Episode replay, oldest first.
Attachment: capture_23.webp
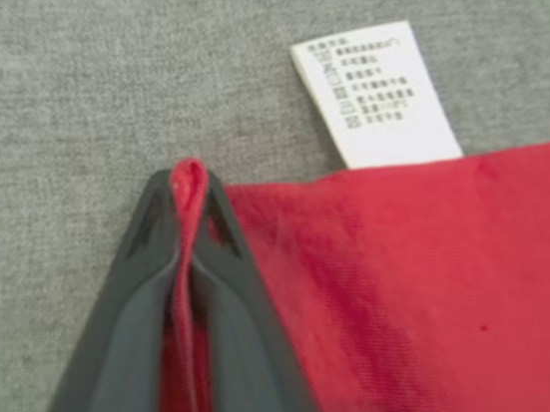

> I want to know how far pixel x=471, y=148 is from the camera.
106 mm
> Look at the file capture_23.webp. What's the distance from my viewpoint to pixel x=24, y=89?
83 mm
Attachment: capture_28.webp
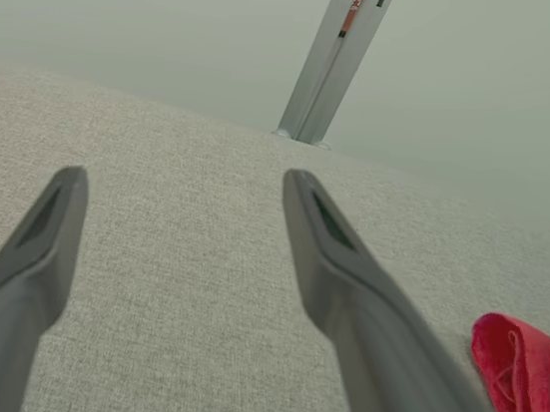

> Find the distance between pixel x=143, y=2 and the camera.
665 mm
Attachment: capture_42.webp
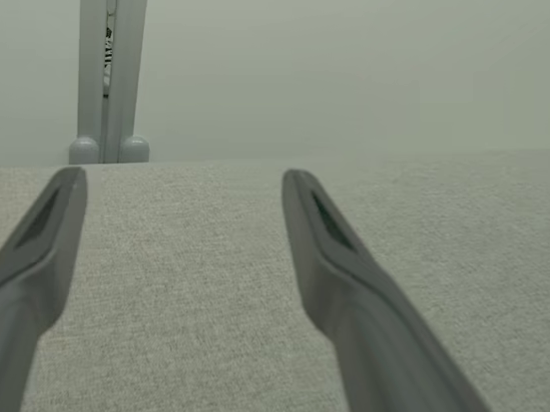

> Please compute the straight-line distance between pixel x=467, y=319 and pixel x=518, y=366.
28 mm
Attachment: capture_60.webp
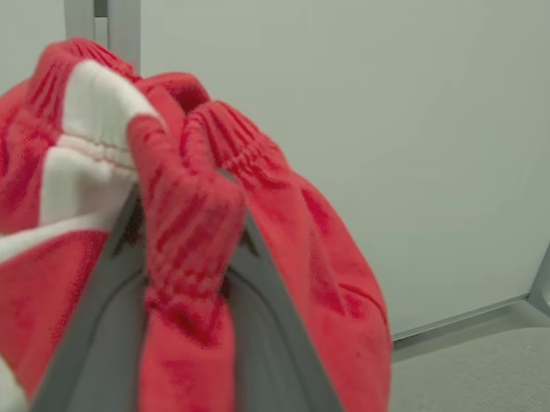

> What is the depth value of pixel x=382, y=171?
820 mm
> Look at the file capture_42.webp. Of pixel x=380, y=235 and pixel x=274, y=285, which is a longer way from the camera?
pixel x=380, y=235
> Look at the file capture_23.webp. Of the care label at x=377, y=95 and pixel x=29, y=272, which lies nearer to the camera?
pixel x=29, y=272
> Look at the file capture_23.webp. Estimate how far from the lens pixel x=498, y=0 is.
116 mm
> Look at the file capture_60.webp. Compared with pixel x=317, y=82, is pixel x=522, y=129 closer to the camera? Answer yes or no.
no
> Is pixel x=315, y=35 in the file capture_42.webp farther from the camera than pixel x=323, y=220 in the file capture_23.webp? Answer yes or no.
yes
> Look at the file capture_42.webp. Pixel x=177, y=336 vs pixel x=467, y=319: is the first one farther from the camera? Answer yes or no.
no
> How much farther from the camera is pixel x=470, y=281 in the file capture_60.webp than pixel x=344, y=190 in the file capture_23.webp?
1015 mm
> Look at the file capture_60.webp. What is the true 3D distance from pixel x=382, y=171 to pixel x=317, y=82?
213 mm
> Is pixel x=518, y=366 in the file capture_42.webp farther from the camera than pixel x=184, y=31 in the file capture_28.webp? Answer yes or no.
no
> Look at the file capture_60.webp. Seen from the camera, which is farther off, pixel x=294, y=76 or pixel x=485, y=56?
pixel x=485, y=56
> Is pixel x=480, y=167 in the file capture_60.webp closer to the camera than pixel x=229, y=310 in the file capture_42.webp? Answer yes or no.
no
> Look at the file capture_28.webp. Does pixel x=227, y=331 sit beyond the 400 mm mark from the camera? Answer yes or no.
no
